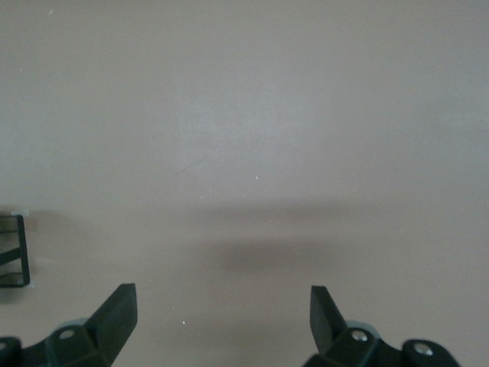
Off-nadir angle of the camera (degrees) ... 5
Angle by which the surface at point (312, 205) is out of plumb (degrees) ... 90
